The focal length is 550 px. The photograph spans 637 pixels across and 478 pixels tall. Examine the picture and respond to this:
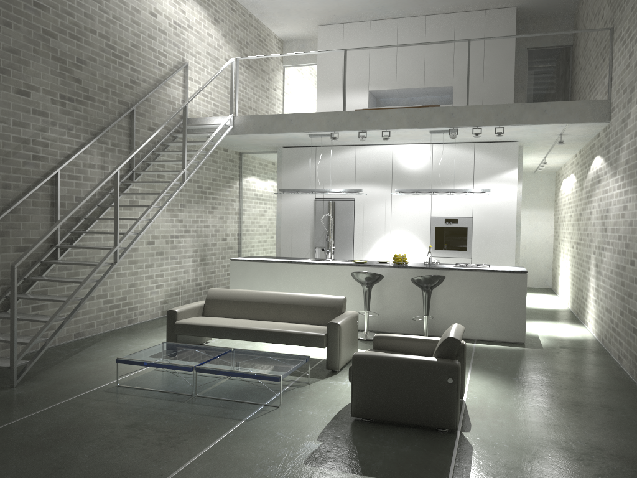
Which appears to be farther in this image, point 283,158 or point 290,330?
point 283,158

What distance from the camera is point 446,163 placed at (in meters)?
9.51

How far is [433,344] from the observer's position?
4.96m

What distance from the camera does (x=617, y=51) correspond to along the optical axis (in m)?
7.07

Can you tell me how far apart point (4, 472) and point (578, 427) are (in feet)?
13.4

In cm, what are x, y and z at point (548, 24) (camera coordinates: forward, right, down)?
(1166, 486, -453)

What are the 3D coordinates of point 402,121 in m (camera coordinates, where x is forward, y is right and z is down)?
(8.23, 1.25, -1.76)

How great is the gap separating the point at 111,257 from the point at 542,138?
6.86m

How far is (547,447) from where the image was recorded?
3943mm

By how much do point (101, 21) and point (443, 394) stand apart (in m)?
6.45

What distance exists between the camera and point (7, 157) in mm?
6005

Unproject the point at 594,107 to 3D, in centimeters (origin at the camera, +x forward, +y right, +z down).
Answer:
(743, 372, -176)

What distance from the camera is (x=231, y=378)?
18.0 ft

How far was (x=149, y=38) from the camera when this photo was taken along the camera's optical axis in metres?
8.37

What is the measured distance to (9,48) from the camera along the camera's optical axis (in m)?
6.00

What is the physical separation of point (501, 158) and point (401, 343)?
5300 mm

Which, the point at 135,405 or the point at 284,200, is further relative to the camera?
the point at 284,200

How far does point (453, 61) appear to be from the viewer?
11490 mm

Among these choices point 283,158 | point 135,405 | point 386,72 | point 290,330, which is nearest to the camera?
point 135,405

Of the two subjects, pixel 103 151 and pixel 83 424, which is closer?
pixel 83 424

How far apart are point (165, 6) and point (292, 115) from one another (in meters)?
2.64

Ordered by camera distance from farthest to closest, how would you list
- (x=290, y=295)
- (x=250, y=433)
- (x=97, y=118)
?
(x=97, y=118), (x=290, y=295), (x=250, y=433)

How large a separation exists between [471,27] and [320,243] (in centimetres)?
555
